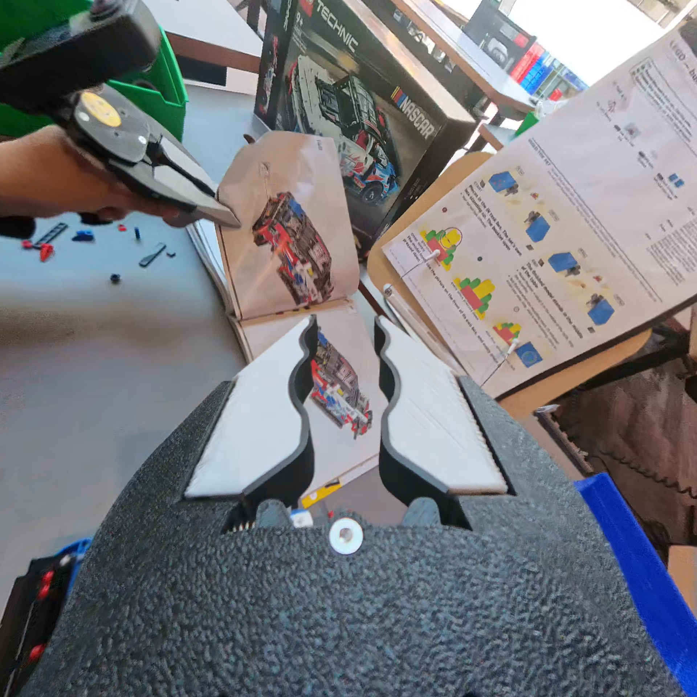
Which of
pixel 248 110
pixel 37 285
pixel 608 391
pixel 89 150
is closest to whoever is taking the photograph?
pixel 89 150

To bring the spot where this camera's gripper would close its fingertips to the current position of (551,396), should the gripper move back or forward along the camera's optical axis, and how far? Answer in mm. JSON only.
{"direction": "forward", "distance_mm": 254}

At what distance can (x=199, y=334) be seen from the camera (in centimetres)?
37.2

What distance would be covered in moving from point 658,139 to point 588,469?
546 mm

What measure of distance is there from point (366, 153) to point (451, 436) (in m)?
0.541

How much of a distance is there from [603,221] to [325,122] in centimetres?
47.3

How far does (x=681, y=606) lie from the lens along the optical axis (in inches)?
14.11

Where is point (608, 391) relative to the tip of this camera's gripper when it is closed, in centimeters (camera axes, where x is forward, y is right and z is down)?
(195.6, 187.9, 32.4)

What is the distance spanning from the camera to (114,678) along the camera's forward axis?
0.037m

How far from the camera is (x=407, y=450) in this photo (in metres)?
0.071

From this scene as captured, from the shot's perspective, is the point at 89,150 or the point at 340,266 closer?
the point at 89,150

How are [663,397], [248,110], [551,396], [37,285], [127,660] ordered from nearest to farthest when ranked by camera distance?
[127,660], [37,285], [551,396], [248,110], [663,397]

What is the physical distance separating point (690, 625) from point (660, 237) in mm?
469

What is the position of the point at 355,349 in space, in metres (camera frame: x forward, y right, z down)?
(0.445, 0.011, 0.002)

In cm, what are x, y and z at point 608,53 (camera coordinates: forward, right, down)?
(403.7, 359.6, -407.2)

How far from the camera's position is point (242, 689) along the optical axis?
0.120 ft

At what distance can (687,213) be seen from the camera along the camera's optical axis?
13.75 inches

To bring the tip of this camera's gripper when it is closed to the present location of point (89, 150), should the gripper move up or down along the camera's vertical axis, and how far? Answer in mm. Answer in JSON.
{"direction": "up", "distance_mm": 143}

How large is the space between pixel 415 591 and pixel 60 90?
1.134ft

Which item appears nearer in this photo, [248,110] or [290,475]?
[290,475]

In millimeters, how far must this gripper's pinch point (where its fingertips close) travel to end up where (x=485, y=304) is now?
332

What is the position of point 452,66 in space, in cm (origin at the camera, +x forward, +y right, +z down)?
(158.7, 56.5, -152.8)

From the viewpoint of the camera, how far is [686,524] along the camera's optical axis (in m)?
1.726

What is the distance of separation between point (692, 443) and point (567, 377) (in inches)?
119.76

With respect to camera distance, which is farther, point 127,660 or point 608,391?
point 608,391

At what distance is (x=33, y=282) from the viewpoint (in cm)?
32.1

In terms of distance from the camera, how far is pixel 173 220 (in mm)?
315
